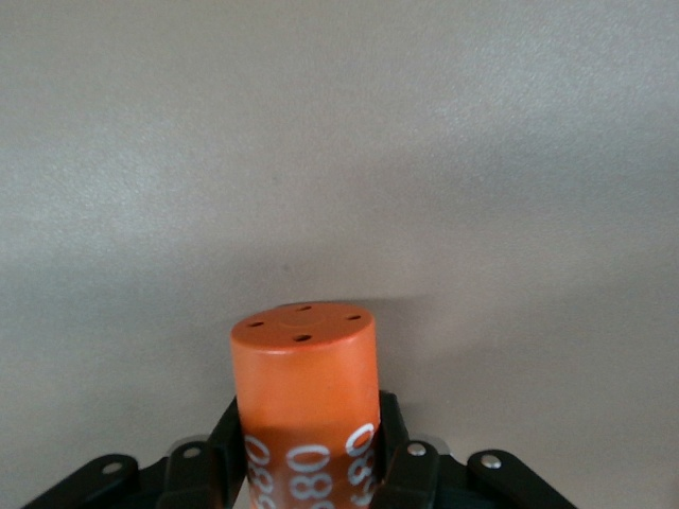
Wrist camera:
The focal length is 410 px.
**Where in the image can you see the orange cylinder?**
(x=306, y=393)

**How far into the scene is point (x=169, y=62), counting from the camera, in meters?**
0.138 m

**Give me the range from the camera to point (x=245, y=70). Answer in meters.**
0.138 m

